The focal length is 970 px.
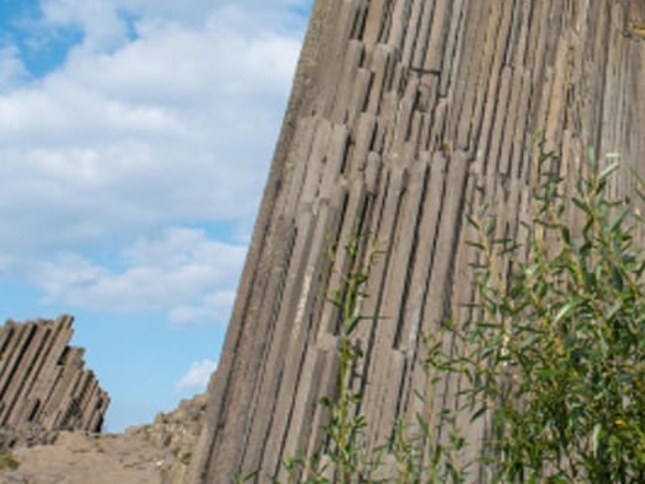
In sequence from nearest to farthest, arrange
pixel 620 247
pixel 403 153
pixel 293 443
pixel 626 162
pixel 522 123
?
pixel 620 247, pixel 293 443, pixel 403 153, pixel 522 123, pixel 626 162

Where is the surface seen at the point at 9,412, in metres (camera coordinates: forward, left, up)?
(23.76, 6.70, -3.70)

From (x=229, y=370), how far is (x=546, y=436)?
7.04m

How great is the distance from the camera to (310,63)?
42.0 ft

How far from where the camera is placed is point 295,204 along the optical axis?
10.7m

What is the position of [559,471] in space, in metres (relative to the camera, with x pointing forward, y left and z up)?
(3.61, -0.89, -0.86)

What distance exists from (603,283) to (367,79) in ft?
27.5

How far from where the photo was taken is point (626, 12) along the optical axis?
18.7 meters

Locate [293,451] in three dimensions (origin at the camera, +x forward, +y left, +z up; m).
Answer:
(9.48, 0.21, -1.93)

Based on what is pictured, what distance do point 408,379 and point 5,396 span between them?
1572 centimetres

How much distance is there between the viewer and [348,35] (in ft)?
38.7

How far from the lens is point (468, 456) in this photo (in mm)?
9928

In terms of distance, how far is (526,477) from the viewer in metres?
3.82

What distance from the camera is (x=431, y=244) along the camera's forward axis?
10.9 meters

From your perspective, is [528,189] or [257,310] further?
[528,189]

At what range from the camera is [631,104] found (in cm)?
1654

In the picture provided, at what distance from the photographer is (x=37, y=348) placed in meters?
24.8

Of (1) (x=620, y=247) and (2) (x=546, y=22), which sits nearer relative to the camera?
(1) (x=620, y=247)

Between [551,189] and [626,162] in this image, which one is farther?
[626,162]

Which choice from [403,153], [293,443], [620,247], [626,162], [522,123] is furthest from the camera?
[626,162]

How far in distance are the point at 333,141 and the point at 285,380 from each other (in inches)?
108

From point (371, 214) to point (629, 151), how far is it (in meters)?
7.40

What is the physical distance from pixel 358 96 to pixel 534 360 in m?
8.02
